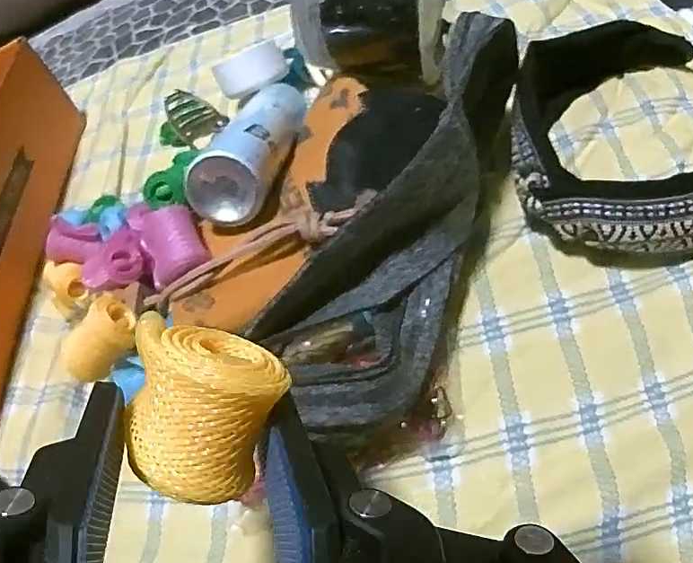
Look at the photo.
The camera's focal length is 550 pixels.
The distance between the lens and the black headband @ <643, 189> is 7.5 in.
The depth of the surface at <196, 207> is 8.8 in.
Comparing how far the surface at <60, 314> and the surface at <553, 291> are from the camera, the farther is the surface at <60, 314>.
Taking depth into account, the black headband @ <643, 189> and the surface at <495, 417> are 4.0 in apart.
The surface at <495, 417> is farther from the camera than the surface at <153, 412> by 3.6 in.
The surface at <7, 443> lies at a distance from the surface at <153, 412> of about 7.7 in.
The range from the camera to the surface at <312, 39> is 9.6 in.
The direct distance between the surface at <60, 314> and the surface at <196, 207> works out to 4.7 in.
